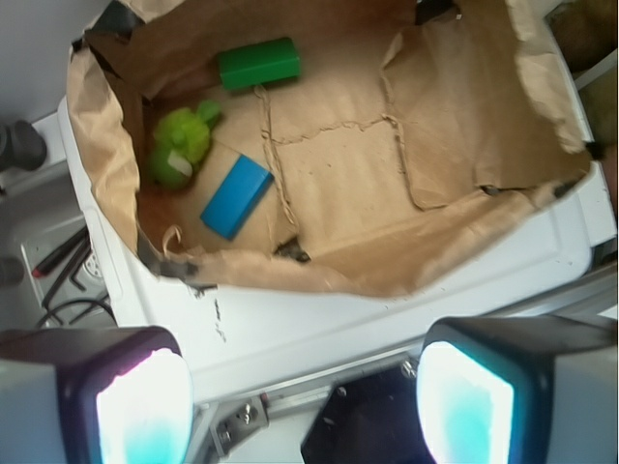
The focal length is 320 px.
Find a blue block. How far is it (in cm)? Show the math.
Pixel: (236, 195)
Edges: (214, 230), (259, 164)
Apparent span = √((259 - 214)² + (230 - 164)²) = 80 px
True span ≈ 6.5 cm
Distance from the camera = focal length × true span / apparent span = 320 × 6.5 / 80 = 26.0 cm
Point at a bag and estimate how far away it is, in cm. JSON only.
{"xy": [107, 164], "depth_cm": 15.3}
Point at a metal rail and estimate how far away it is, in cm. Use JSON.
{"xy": [300, 394], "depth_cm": 27.8}
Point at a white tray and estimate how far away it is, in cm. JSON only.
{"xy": [387, 319], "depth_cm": 27.2}
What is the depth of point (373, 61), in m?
0.273
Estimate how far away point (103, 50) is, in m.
0.180
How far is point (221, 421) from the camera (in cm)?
25.6
